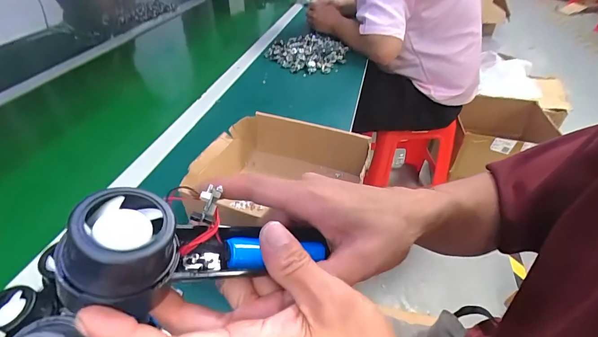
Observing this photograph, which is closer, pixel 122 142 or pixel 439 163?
pixel 439 163

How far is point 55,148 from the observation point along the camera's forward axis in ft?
5.837

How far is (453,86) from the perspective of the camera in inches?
38.41

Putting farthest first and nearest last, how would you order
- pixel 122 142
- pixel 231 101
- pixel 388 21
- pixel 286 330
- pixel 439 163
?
1. pixel 122 142
2. pixel 439 163
3. pixel 388 21
4. pixel 231 101
5. pixel 286 330

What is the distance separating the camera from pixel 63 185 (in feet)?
6.376

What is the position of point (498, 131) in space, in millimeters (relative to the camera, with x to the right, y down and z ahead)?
(826, -152, 1376)

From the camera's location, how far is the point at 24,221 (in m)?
1.952

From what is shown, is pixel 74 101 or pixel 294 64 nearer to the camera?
pixel 294 64

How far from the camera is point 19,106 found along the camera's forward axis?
1616 millimetres

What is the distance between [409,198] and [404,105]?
0.819 m

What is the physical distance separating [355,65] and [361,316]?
2.458 feet

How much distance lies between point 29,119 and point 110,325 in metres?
2.003

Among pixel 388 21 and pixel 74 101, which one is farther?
pixel 74 101

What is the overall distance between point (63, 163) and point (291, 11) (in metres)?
1.569

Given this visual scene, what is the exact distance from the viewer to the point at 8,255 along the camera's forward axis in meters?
2.007

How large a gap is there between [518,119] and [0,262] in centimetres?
288.0

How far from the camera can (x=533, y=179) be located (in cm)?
31.2

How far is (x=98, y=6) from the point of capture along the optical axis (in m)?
1.065

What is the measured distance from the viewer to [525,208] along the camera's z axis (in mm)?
307

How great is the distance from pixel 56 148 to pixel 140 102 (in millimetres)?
590

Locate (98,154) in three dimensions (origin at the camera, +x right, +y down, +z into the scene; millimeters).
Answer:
(-1128, -77, 1863)

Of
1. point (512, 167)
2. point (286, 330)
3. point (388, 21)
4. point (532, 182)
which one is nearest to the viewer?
point (286, 330)

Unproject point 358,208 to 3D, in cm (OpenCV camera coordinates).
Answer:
(3.9, 2.7, 22.2)
